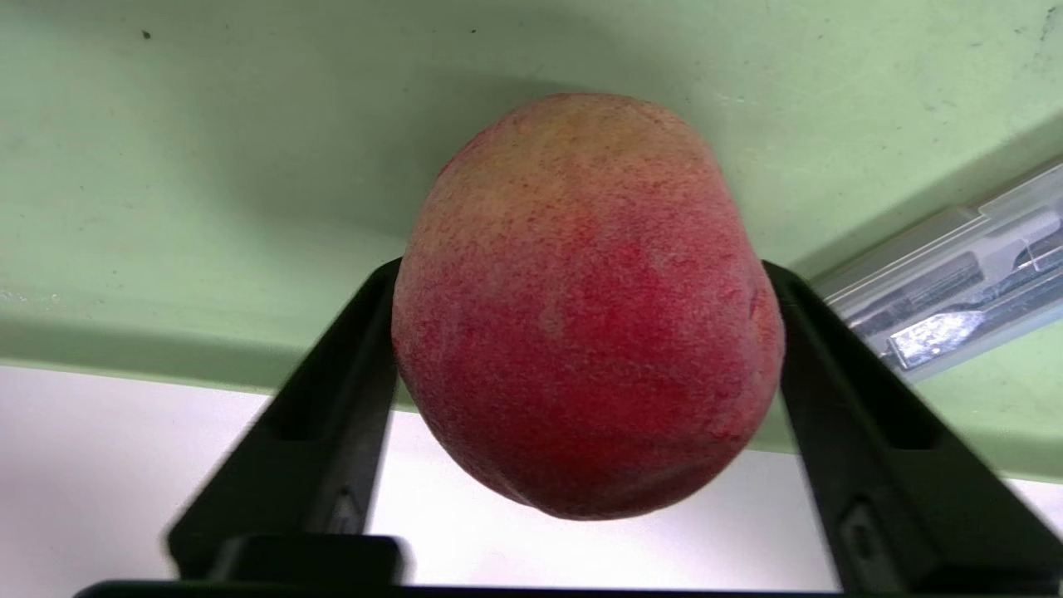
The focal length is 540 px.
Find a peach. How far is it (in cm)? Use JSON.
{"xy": [585, 307], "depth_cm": 7.4}
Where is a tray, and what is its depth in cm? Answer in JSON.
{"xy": [207, 165], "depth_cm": 12.5}
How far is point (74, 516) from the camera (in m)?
0.202
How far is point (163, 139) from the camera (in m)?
0.122
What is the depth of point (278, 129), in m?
0.120
